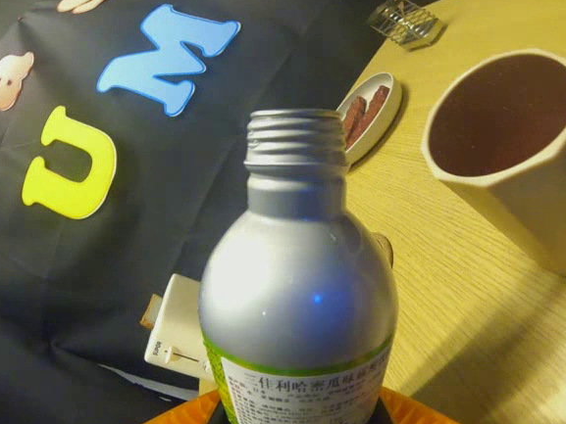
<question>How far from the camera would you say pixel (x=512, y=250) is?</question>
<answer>The distance from the camera to pixel (x=512, y=250) comes out to 18 cm.</answer>
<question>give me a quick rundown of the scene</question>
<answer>A silver bottle with a green-edged label of Chinese text fills the middle of the view, with orange gripper parts just showing at the bottom edge. On the right is a light wood-look surface with a cream cup-like container, a small pale dish holding reddish-brown pieces and a metal item. On the left is a dark backdrop with a blue M and a yellow U on it.</answer>
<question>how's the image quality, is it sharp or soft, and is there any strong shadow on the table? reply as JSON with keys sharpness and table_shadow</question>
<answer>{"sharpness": "soft", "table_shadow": true}</answer>
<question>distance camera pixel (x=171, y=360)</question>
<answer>Pixel (x=171, y=360) appears at a camera distance of 44 cm.</answer>
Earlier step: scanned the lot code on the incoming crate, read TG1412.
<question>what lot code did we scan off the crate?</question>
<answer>TG1412</answer>
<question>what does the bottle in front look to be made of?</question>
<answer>Silver-coloured metal, probably aluminium</answer>
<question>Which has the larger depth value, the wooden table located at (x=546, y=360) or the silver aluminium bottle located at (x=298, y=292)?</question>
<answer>Looking at the wooden table located at (x=546, y=360) and the silver aluminium bottle located at (x=298, y=292), the one further back is the wooden table.</answer>
